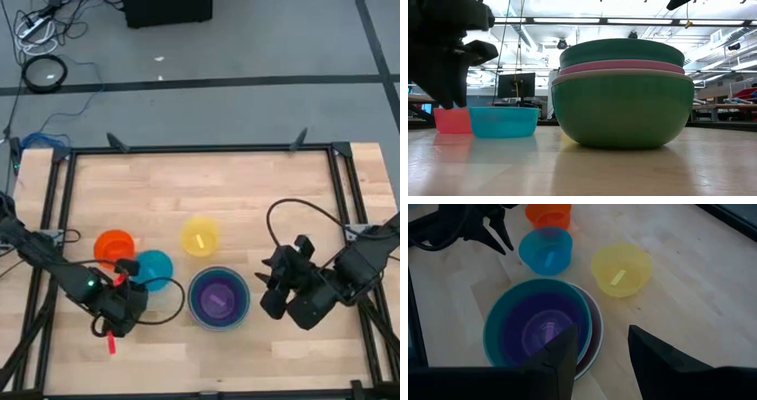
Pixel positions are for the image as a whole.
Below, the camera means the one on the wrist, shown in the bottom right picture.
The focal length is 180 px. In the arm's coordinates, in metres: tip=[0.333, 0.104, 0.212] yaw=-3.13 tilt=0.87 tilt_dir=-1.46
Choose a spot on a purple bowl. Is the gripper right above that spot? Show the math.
Purple bowl: at (544, 326)
Where the gripper would land: (604, 375)
Error right in the image ≈ -0.097 m
Error up in the image ≈ 0.073 m
Image right, in the arm's axes = (cos(yaw), sin(yaw)) = (cos(-3.13), sin(-3.13)) = (-1.000, -0.012)
Image up, in the arm's axes = (-sin(yaw), cos(yaw)) = (0.012, -1.000)
Move = error right × image right + error up × image up = -0.097 × (-1.000, -0.012) + 0.073 × (0.012, -1.000) = (0.098, -0.072) m
New position = tip + move = (0.333, 0.104) + (0.098, -0.072) = (0.431, 0.032) m
Distance to move = √(0.098² + (-0.072)²) = 0.122 m
Lined up (within 0.02 m)? 0.122 ≥ 0.02, so no
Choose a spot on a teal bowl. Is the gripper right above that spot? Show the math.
Teal bowl: at (497, 326)
Where the gripper would land: (604, 375)
Error right in the image ≈ -0.152 m
Error up in the image ≈ 0.059 m
Image right, in the arm's axes = (cos(yaw), sin(yaw)) = (cos(-3.13), sin(-3.13)) = (-1.000, -0.012)
Image up, in the arm's axes = (-sin(yaw), cos(yaw)) = (0.012, -1.000)
Move = error right × image right + error up × image up = -0.152 × (-1.000, -0.012) + 0.059 × (0.012, -1.000) = (0.153, -0.057) m
New position = tip + move = (0.333, 0.104) + (0.153, -0.057) = (0.486, 0.047) m
Distance to move = √(0.153² + (-0.057)²) = 0.163 m
Lined up (within 0.02 m)? 0.163 ≥ 0.02, so no
